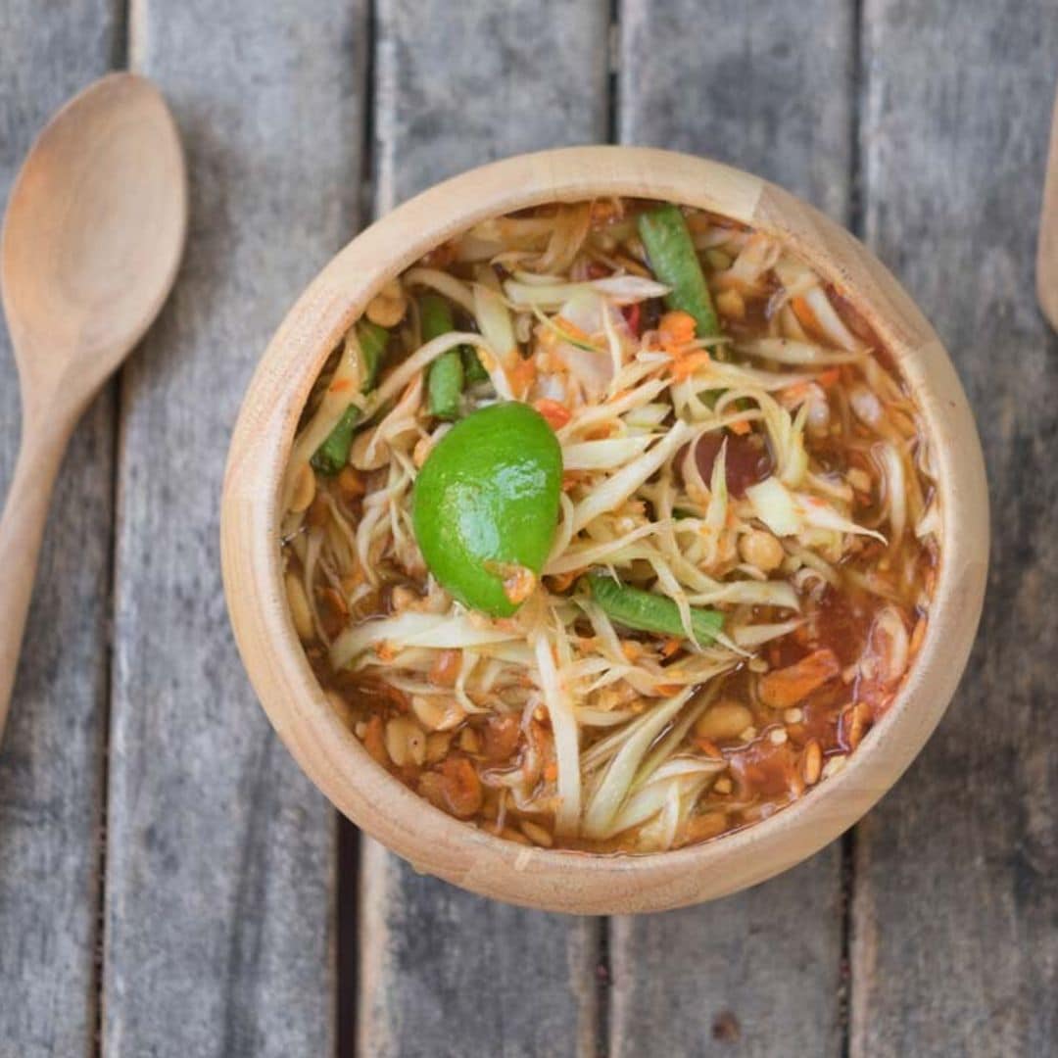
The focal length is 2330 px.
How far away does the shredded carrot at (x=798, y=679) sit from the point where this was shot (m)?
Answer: 0.509
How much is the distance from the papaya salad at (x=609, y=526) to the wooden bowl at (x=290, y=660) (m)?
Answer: 0.075
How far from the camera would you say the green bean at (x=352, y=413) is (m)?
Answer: 0.505
